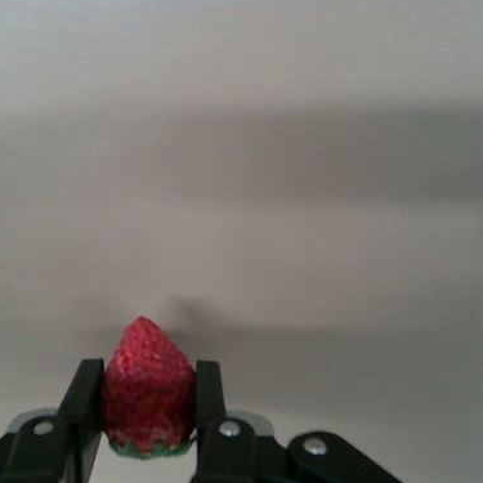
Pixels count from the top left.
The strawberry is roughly 2.7 centimetres across.
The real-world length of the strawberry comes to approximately 4.0 centimetres.
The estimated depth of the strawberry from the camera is 14.0 centimetres.
